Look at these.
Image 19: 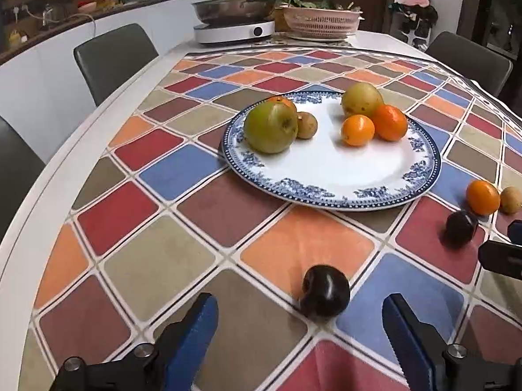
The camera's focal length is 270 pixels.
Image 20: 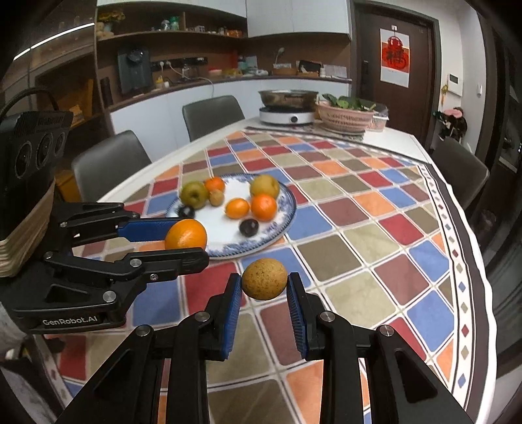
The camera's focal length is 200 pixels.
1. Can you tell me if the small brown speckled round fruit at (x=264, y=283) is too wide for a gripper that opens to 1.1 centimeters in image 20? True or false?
true
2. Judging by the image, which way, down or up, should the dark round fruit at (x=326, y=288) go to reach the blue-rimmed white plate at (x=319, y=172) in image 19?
up
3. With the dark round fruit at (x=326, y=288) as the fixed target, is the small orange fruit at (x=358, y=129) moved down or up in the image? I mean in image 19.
down
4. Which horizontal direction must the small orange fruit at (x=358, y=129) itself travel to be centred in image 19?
left
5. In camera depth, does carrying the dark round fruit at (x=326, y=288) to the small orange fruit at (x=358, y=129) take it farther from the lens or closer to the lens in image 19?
farther
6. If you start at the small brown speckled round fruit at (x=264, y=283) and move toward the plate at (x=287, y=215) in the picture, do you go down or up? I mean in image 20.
up
